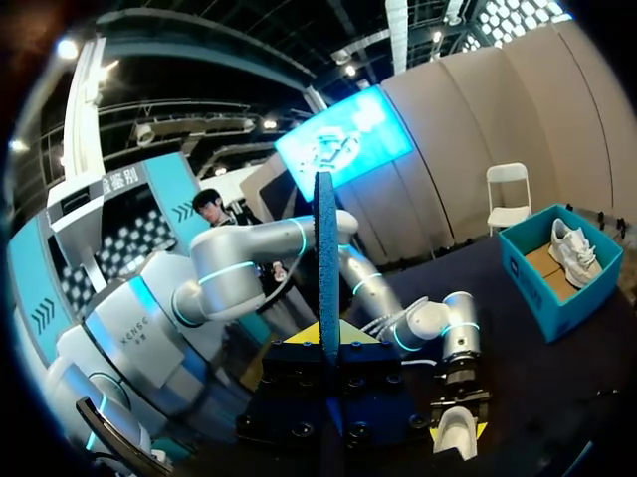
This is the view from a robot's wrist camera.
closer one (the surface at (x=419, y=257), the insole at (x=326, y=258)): insole at (x=326, y=258)
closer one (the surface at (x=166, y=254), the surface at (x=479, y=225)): surface at (x=166, y=254)
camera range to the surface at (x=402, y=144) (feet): 5
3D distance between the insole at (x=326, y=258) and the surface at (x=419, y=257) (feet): 8
